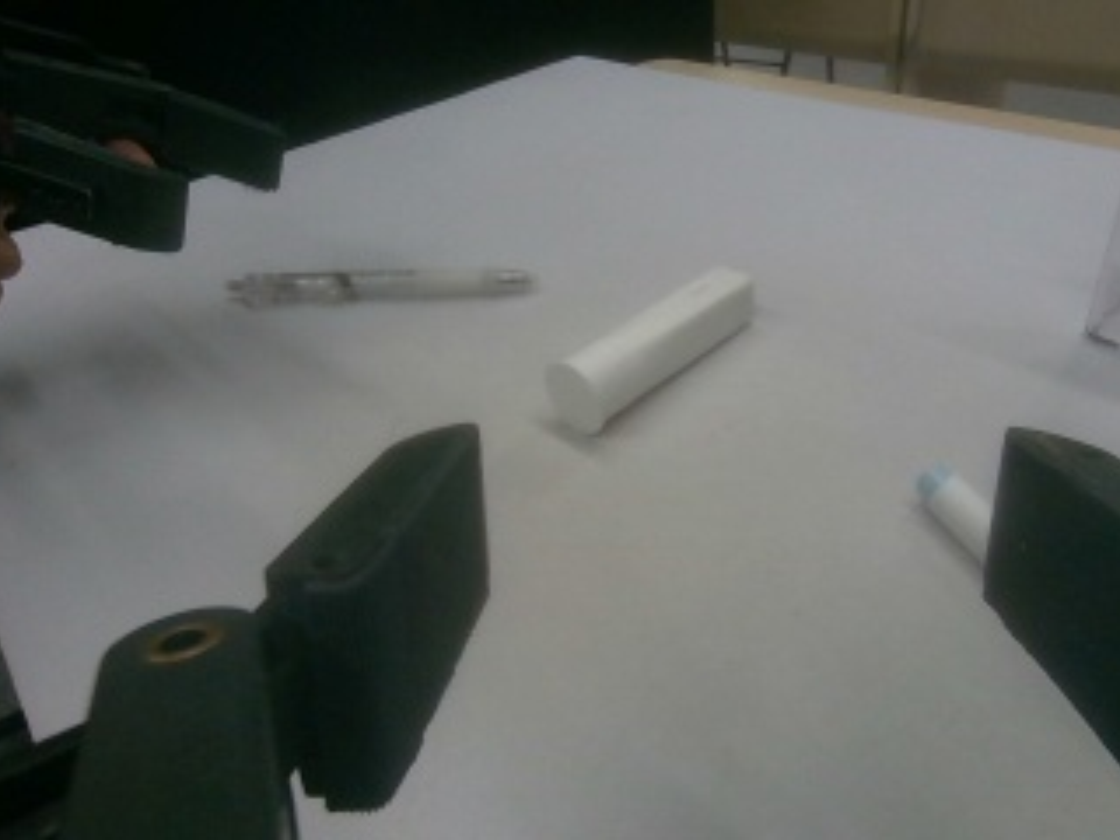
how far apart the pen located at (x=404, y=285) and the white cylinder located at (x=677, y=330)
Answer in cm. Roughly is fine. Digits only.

15

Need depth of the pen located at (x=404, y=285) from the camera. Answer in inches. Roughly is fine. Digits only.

13

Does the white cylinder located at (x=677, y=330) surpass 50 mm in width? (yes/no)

no

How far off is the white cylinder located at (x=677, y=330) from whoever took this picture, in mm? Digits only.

268

